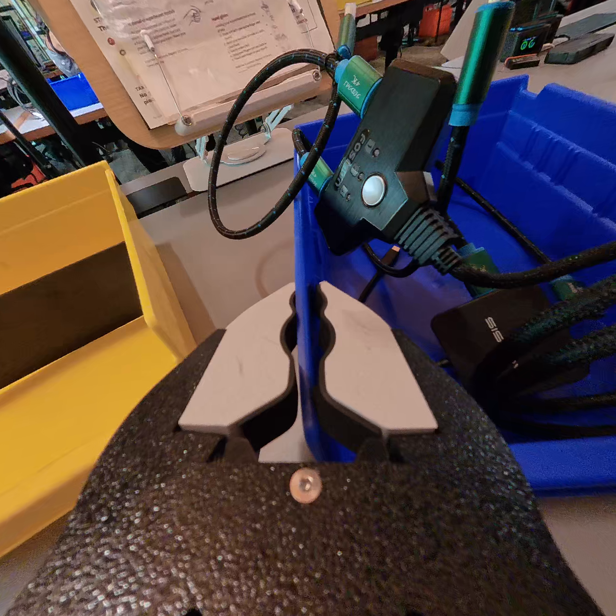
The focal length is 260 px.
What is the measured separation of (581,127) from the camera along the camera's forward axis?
0.17 m

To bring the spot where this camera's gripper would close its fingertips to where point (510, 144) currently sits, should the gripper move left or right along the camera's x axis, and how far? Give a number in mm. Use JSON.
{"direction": "right", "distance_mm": 184}

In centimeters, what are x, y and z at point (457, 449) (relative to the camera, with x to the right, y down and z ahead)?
(3.4, 3.2, 5.9)

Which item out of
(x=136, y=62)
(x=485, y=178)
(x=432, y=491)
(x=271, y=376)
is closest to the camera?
(x=432, y=491)

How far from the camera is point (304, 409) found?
0.10m

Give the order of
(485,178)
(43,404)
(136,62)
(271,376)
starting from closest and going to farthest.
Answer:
1. (271,376)
2. (43,404)
3. (485,178)
4. (136,62)

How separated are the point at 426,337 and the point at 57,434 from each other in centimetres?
29.2

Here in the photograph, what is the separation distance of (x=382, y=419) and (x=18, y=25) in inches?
200.22

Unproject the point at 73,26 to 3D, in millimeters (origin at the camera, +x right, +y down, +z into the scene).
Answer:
(-247, -297, 273)

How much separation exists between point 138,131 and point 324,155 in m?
0.23

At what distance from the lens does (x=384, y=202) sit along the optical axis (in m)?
0.13

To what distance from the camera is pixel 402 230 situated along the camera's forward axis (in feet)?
0.43

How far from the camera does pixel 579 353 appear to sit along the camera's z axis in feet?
0.28

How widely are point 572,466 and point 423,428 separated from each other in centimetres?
7.7

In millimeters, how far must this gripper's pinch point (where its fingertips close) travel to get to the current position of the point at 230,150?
493

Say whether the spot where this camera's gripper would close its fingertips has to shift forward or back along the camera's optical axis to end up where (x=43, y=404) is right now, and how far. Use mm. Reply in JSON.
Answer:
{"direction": "forward", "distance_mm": 74}

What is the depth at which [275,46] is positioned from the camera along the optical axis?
0.34 meters

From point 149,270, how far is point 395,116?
175 mm

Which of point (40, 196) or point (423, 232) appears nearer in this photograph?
point (423, 232)

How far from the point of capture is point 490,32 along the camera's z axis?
0.281 feet

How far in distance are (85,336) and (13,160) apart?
2.07 metres

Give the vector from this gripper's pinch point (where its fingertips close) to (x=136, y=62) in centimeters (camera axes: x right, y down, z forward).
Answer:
(-19.6, -27.1, 15.3)

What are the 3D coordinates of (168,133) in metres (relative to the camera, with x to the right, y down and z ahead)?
(-0.176, -0.220, 0.326)

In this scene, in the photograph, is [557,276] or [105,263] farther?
[105,263]

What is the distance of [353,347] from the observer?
86mm

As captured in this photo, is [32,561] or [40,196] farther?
[40,196]

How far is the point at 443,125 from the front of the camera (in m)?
0.11
